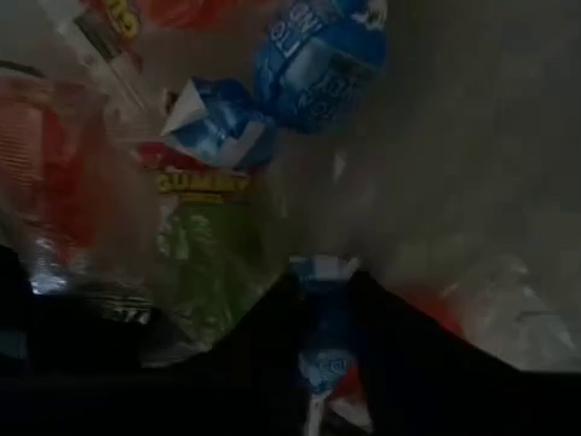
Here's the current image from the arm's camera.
[request] Is the spot at pixel <458, 124> located more distant from the camera compared to the blue-wrapped lollipop located at <324, 345>? (Y/N)
[reply] N
[request] Length of the straight line joining the blue-wrapped lollipop located at <324, 345> and the spot at pixel <492, 346>, in centimetres?
[reply] 4.6
[request] Tell me the distance from the camera to the spot at pixel <492, 346>. (in centimetres)
[reply] 10.3
[request] depth of the spot at pixel <211, 120>
(in centimetres)
[reply] 6.8
[request] What's the range from the camera to the spot at pixel <525, 166>, in centimetres?
[reply] 7.5
